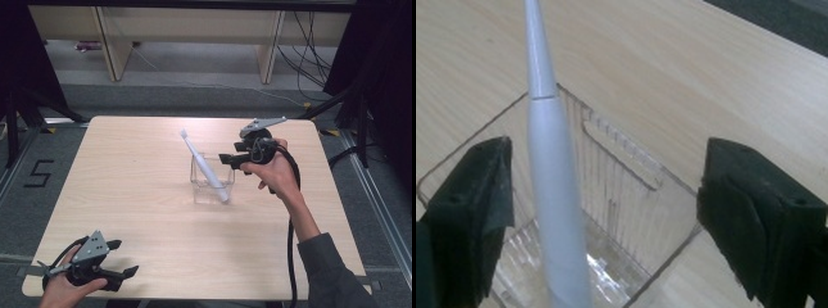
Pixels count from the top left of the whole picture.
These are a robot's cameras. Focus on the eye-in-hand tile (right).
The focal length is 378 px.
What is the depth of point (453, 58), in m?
0.399
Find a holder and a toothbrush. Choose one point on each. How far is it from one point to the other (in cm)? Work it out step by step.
Holder: at (631, 191), depth ≈ 20.2 cm
Toothbrush: at (553, 165), depth ≈ 19.0 cm
Difference across the image ≈ 4.4 cm
Depth difference = 20.2 − 19.0 = 1.2 cm
Total distance = √(difference across the image² + depth difference²) = √(4.4² + 1.2²) = 4.6 cm
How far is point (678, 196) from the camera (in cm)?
16.7
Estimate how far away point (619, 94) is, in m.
0.352
